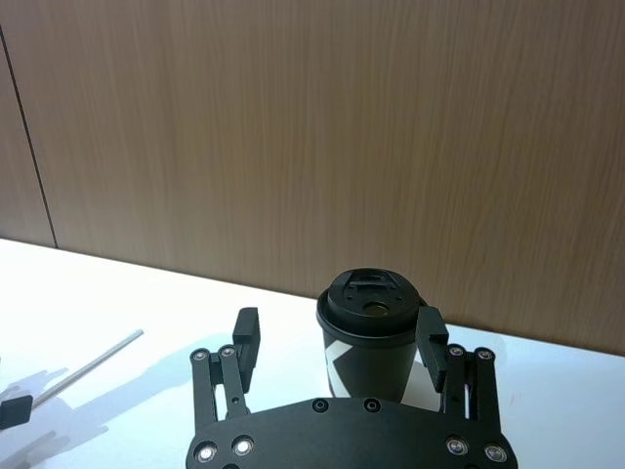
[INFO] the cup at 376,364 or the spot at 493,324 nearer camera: cup at 376,364
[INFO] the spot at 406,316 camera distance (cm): 27.7
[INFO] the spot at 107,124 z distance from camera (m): 0.501
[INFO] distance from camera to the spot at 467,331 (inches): 17.3
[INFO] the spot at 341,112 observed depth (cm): 40.4
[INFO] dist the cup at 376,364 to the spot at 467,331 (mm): 204
